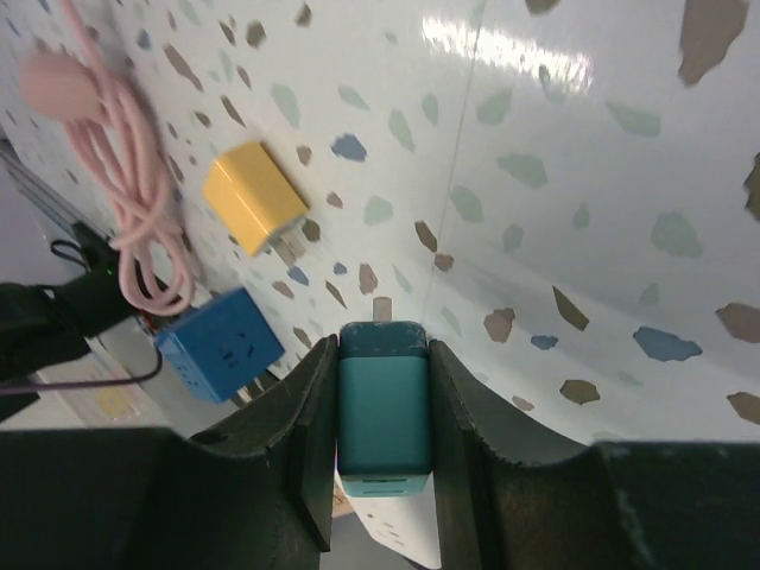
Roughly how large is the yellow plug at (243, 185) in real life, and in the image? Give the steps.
Real size ~ 4.2 cm
Edges: (222, 156), (277, 231)
Apparent size = sqrt((277 - 222)**2 + (231 - 156)**2) = 93 px
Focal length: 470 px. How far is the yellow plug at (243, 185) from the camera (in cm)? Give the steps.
Depth = focal length * real size / apparent size = 470 * 4.2 / 93 = 21.2 cm
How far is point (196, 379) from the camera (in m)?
0.32
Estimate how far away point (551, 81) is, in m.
0.13
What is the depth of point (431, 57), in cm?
14.6
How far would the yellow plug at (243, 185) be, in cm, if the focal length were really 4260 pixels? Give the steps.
Depth = focal length * real size / apparent size = 4260 * 4.2 / 93 = 192.4 cm
